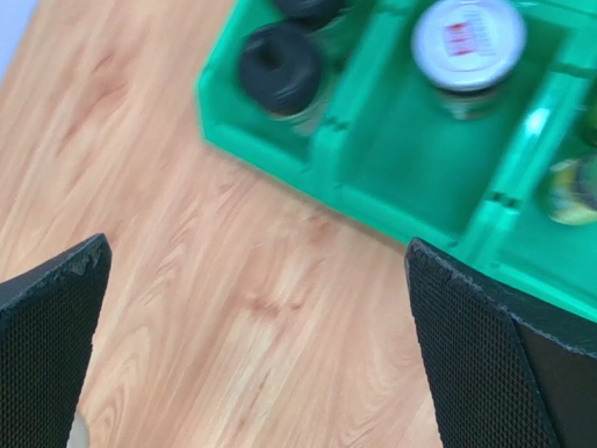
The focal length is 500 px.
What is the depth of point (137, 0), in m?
0.535
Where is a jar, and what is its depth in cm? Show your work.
Position in the image: (469, 30)
Endpoints: (433, 83), (511, 5)
Apparent size = sqrt((511 - 433)^2 + (83 - 5)^2) = 110 px
Actual size: about 6.5 cm
Depth = focal length * actual size / apparent size = 500 * 6.5 / 110 = 29.5 cm
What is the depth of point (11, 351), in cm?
9.0
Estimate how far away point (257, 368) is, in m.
0.439
